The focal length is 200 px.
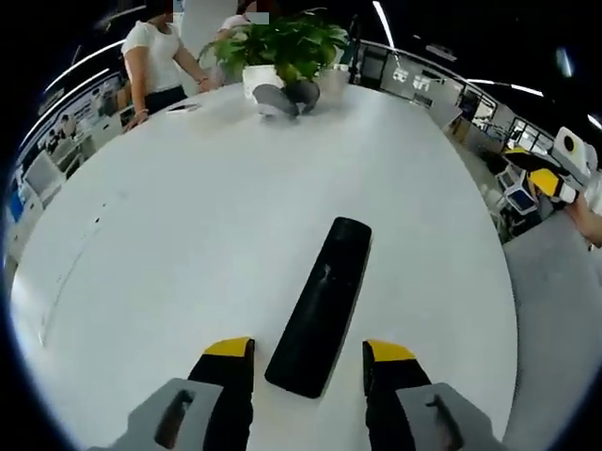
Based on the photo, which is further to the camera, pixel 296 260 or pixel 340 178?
pixel 340 178

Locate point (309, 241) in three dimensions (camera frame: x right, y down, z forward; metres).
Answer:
(-0.001, -0.001, 0.184)

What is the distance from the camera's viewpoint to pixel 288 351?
0.374 ft

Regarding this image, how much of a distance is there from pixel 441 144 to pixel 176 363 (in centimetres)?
73.9

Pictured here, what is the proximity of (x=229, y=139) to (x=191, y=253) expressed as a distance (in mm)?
242

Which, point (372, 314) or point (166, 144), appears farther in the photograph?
point (166, 144)

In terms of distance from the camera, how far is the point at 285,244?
0.179 metres

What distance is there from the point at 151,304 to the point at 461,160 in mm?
709

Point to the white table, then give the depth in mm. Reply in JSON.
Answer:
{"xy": [188, 235], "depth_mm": 172}

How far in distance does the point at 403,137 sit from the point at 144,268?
21.92 inches

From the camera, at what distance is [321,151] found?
29.2 cm

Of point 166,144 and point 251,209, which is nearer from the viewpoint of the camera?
point 251,209

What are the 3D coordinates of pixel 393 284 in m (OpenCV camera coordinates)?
(0.074, 0.038, 0.166)

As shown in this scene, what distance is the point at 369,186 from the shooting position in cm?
24.9

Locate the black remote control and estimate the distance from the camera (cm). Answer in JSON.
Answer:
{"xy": [320, 305], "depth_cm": 13.5}

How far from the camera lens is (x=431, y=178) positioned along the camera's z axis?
0.297m

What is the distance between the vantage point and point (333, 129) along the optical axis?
0.364m

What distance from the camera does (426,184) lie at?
0.918ft

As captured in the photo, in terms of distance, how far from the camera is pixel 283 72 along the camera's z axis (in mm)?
350
